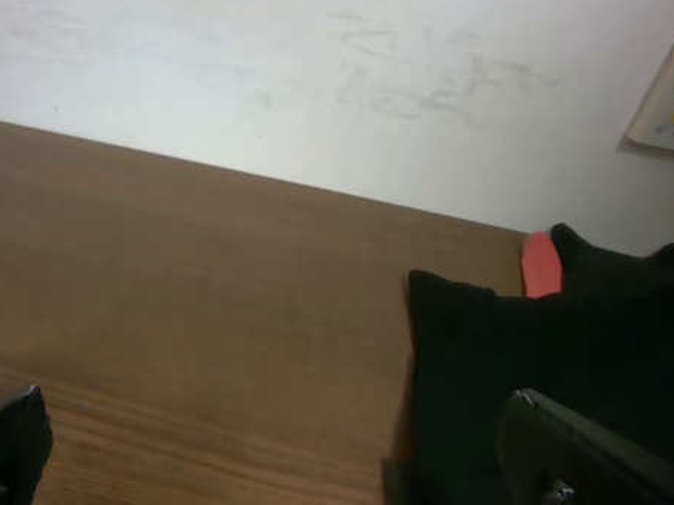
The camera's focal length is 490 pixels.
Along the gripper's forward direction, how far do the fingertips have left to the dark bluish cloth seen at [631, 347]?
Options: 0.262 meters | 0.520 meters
0.262 meters

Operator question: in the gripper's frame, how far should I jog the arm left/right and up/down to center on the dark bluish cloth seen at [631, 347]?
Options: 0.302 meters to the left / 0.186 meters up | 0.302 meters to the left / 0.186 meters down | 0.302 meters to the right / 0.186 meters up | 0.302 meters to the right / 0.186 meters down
0.302 meters to the right / 0.186 meters down

